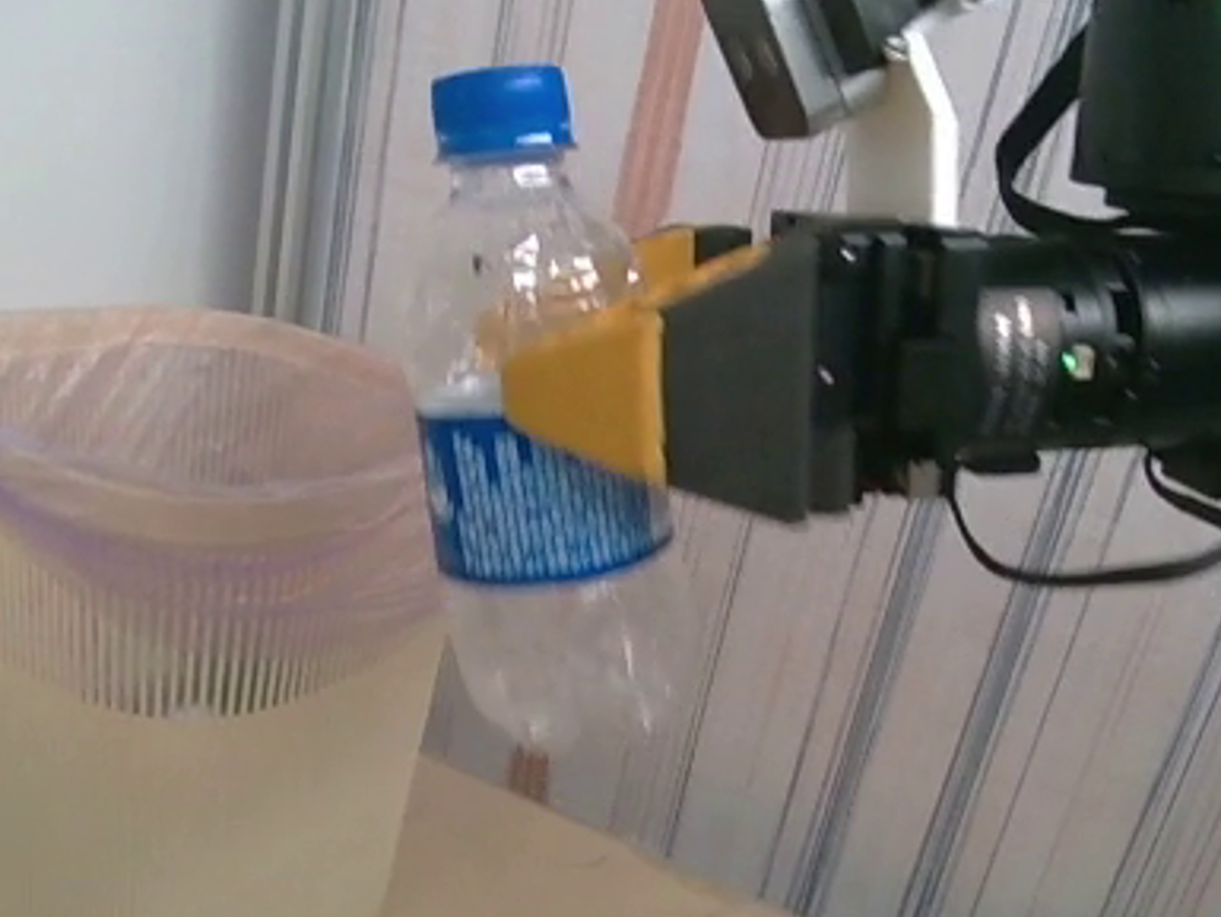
For a two-finger grasp, how wide is the blue cap located at x=489, y=112 (inches)?
0.7 inches
Can you estimate how far the blue-capped bottle located at x=553, y=547 is from the blue cap located at x=489, y=112 (inches)?
3.8 inches
What's the real length of the blue cap located at x=489, y=112, longest dimension (inches)?
1.2 inches
